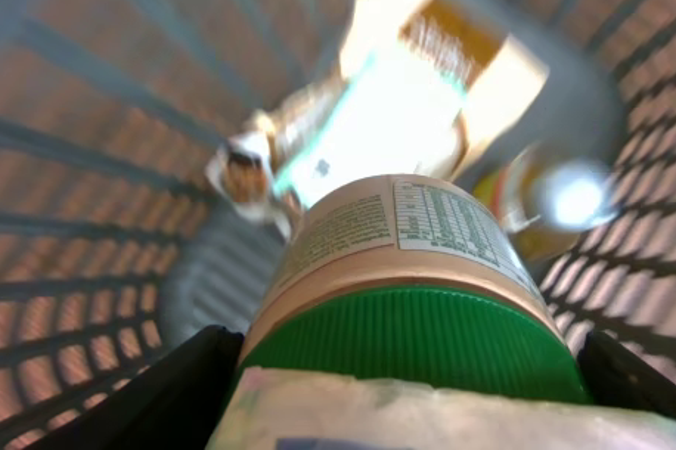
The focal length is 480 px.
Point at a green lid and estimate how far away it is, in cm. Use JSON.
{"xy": [439, 337], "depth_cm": 7.6}
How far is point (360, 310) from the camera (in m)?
0.08
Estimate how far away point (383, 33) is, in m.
0.34
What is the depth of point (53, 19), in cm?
16.2
